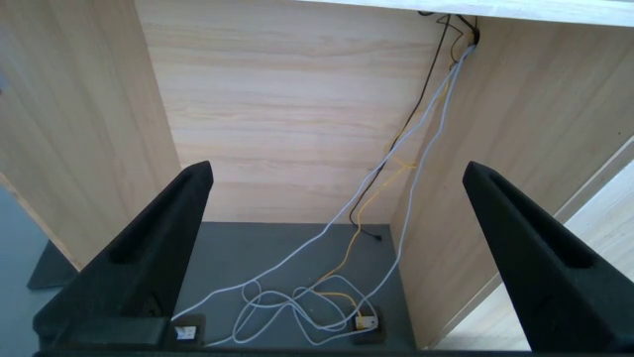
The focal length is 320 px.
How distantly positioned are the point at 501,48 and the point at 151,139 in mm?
777

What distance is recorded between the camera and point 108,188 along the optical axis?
23.98 inches

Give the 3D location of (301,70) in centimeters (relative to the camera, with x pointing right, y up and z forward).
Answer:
(-3.9, 28.8, 81.3)

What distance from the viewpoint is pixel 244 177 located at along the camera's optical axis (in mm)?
1057

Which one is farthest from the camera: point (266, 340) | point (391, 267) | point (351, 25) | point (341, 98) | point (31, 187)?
point (391, 267)

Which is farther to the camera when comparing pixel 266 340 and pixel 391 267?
pixel 391 267

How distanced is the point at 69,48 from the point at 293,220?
850mm

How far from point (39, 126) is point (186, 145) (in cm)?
52.8

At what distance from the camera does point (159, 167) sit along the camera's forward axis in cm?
84.6

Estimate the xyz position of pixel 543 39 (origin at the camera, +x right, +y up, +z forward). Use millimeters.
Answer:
(375, 251, 559)

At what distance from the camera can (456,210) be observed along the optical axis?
806mm

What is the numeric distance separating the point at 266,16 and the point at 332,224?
733 mm

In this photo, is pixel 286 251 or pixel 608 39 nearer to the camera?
pixel 608 39

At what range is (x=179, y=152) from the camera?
0.973 meters

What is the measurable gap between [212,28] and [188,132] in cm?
30.1

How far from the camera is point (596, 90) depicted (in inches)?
18.26

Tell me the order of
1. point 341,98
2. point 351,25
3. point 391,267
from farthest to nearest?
point 391,267 → point 341,98 → point 351,25

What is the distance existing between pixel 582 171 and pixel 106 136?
0.766 m

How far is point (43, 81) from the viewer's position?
438 mm

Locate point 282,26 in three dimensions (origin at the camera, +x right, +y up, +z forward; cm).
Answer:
(-7.7, 36.1, 73.8)

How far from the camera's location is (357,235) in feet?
3.969

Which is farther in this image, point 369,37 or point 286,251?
point 286,251

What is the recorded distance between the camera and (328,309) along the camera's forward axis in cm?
104.8
